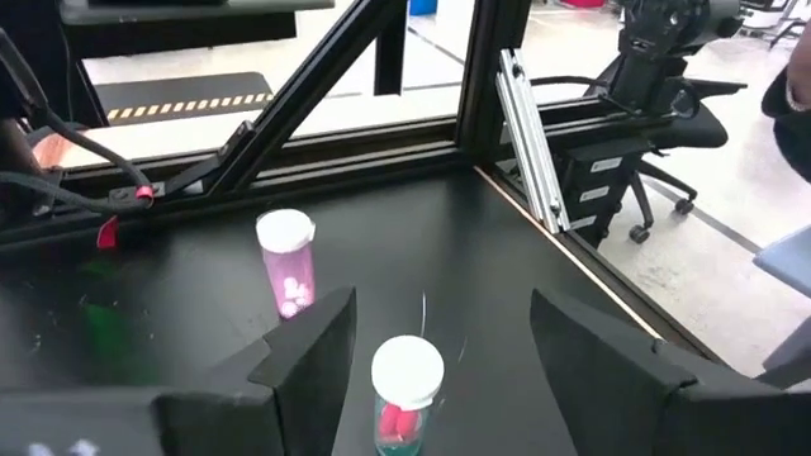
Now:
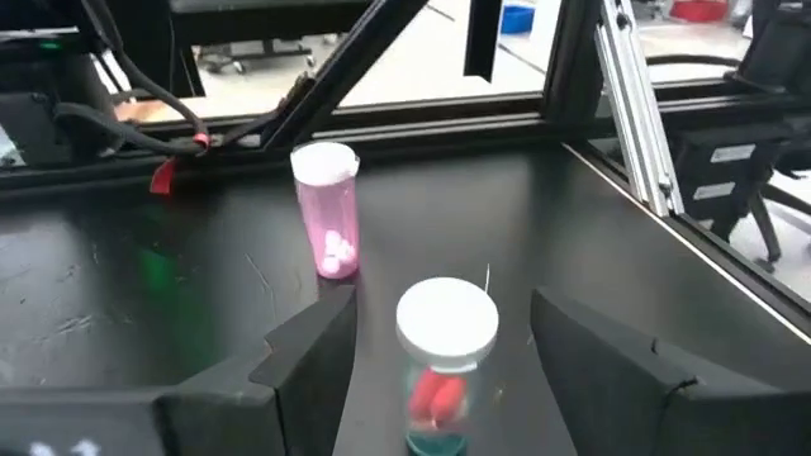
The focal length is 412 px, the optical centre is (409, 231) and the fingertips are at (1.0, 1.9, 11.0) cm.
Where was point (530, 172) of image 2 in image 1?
[447, 197]
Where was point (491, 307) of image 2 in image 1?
[436, 356]
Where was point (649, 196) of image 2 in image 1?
[544, 217]
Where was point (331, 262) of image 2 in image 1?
[291, 306]
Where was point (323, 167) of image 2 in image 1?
[285, 236]
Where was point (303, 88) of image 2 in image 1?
[244, 138]
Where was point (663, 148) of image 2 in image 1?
[551, 178]
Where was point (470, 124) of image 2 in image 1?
[393, 157]
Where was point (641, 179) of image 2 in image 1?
[537, 202]
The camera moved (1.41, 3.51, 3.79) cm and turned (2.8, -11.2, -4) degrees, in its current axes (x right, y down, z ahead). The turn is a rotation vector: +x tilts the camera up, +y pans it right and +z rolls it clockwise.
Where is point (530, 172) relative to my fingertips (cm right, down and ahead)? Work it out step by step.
In image 1: (447, 197)
Lens distortion: small
Corrected for the turn = (447, 197) rotated by (-2.8, 11.2, 4) degrees = (532, 222)
Shift in y = 222 − 172 = 50 px
Pixels from centre = 222 − 231 = -9 px
Depth = (focal length × move down − pixels from centre × move ahead) ÷ shift = (412 × 3.51 − (-9) × 3.79) ÷ 50 = (1446.12 − (-34.11)) ÷ 50 = 1480.23 ÷ 50 = 29.6 cm
Right of the camera = (x − centre x) × depth ÷ focal length = (530 − 409) × 29.6 ÷ 412 = 8.7 cm
Down from the camera = (y − centre y) × depth ÷ focal length = (172 − 231) × 29.6 ÷ 412 = -4.2 cm
Offset = (right, down, depth) − fingertips = (8.7, -4.2, 29.6) − (1.0, 1.9, 11.0) = (7.7, -6.1, 18.6) cm
Between the fingers? no
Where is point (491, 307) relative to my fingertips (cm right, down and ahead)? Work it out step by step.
In image 1: (436, 356)
Lens distortion: small
Corrected for the turn = (436, 356) rotated by (-2.8, 11.2, 4) degrees = (510, 387)
Shift in y = 387 − 307 = 80 px
Pixels from centre = 387 − 231 = 156 px
Depth = (focal length × move down − pixels from centre × move ahead) ÷ shift = (412 × 3.51 − 156 × 3.79) ÷ 80 = (1446.12 − 591.24) ÷ 80 = 854.88 ÷ 80 = 10.7 cm
Right of the camera = (x − centre x) × depth ÷ focal length = (491 − 409) × 10.7 ÷ 412 = 2.1 cm
Down from the camera = (y − centre y) × depth ÷ focal length = (307 − 231) × 10.7 ÷ 412 = 2.0 cm
Offset = (right, down, depth) − fingertips = (2.1, 2.0, 10.7) − (1.0, 1.9, 11.0) = (1.1, 0.1, -0.3) cm
Between the fingers? yes
